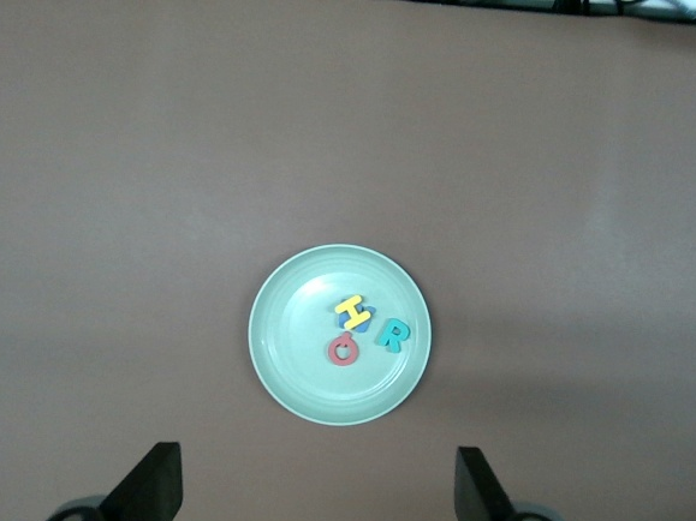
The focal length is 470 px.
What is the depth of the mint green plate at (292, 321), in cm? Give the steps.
Actual size ≈ 19.9 cm
Edges: (249, 334), (430, 334)
Size in pixels = 430 - 249 = 181 px
Depth = focal length * actual size / size in pixels = 470 * 19.9 / 181 = 51.7 cm
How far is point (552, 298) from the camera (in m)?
0.525
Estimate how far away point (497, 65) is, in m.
0.518
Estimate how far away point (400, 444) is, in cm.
53.7
